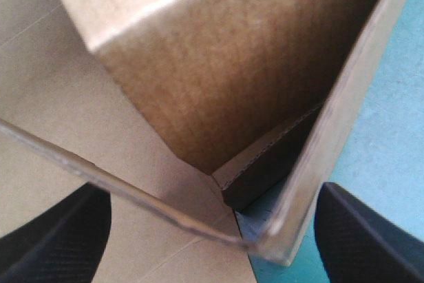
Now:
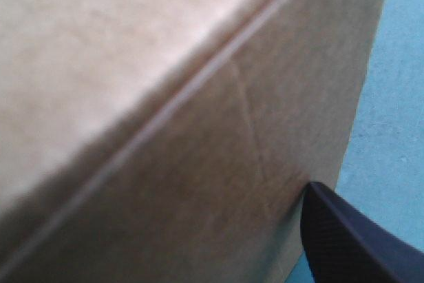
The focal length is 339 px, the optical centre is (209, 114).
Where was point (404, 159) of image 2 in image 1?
out of view
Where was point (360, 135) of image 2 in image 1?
[398, 82]
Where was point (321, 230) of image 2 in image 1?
on the gripper
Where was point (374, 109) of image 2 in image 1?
[421, 61]
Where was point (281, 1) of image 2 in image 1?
out of view
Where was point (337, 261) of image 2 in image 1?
on the gripper
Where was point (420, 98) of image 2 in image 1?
out of view
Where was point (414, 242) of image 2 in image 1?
[407, 179]
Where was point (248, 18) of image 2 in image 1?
out of view
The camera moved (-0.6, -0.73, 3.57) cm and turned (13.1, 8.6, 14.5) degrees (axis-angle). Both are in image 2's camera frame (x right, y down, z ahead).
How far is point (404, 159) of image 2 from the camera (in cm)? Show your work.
Same point in image 1: out of view, so can't triangulate
Depth by eye: about 20.7 cm
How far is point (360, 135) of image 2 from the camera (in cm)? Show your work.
Same point in image 1: (398, 82)
Lens distortion: small
With the camera's turn undone = (398, 82) rotated by (-13.1, -8.6, -14.5) degrees = (332, 122)
Parallax in x = 332 - 360 = -28 px
Pixels from centre = 332 - 209 = 123 px
Depth = (focal length * move right - pixels from centre * move ahead) / parallax = (339 * (-0.6) - 123 * 3.57) / (-28) = (-203.4 - 439.11) / (-28) = -642.51 / (-28) = 22.9 cm
